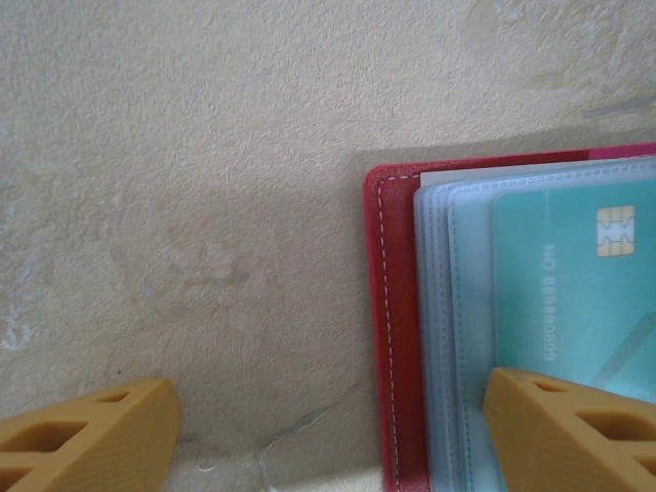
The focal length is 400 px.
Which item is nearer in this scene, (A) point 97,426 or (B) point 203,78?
(A) point 97,426

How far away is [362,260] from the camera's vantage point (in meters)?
0.10

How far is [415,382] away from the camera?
10.1 centimetres

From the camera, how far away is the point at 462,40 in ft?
0.33

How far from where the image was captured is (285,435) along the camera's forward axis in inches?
3.93

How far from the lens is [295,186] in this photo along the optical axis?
0.315 ft

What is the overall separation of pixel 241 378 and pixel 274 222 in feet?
0.13

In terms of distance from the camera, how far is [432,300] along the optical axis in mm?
91

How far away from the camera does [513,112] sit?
103mm

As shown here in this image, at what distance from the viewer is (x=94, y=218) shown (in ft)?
0.29

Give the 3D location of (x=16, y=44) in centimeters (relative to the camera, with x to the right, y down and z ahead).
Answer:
(-6.6, -4.3, 8.5)

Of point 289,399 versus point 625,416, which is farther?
point 289,399

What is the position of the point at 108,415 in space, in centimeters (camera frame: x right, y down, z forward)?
(-4.0, 3.2, 7.3)

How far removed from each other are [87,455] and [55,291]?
4.1 cm

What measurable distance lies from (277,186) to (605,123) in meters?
0.09

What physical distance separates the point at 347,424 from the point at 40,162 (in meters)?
0.10

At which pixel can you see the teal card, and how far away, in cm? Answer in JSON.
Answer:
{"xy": [573, 277], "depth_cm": 8.9}
